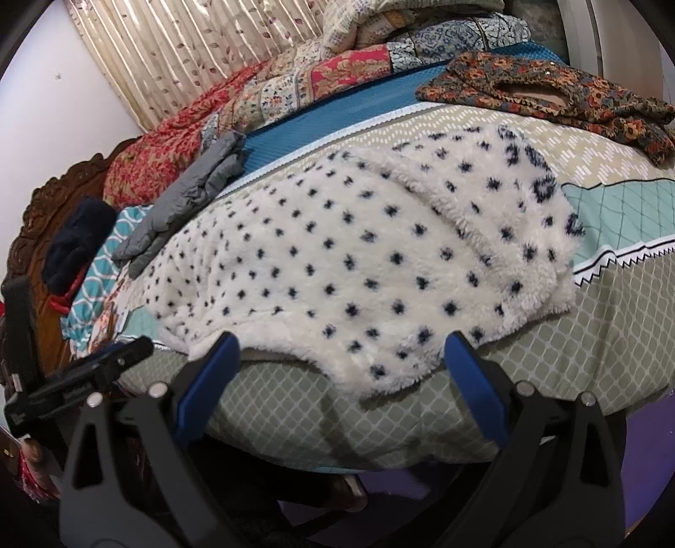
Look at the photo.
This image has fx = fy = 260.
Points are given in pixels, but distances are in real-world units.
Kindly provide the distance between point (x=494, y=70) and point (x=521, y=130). About 18.7 cm.
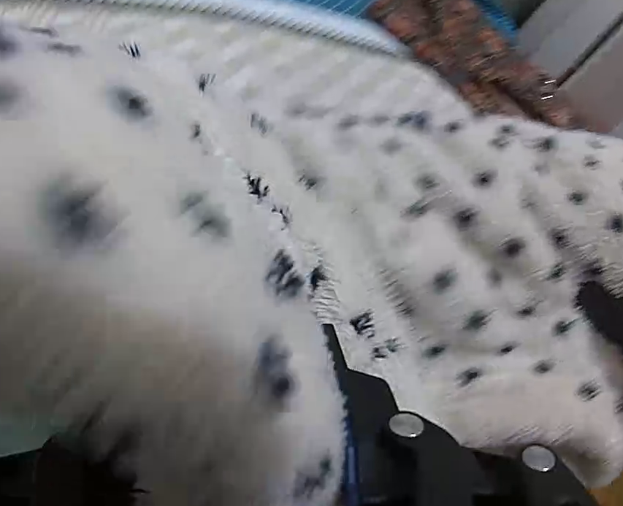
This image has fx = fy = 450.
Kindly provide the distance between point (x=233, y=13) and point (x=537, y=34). About 83.0 cm.
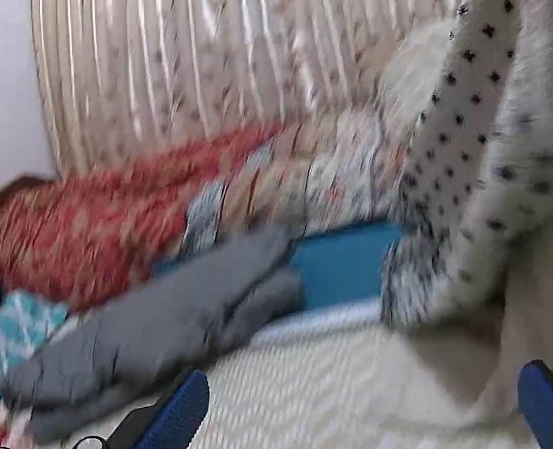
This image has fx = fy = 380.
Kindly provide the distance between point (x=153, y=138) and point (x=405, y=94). About 111.2 cm.
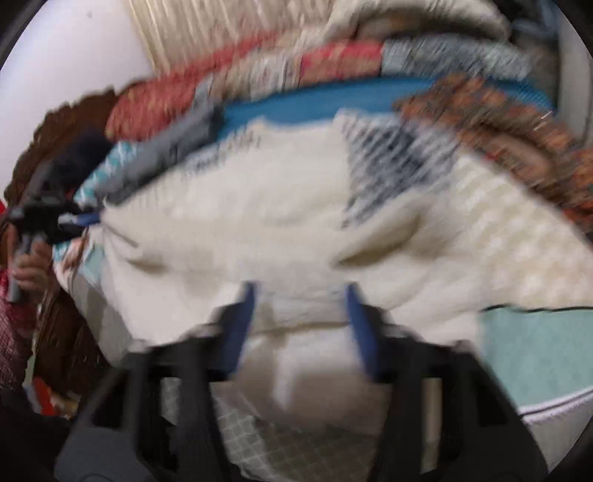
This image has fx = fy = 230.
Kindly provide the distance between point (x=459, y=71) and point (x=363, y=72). About 25.5 cm.
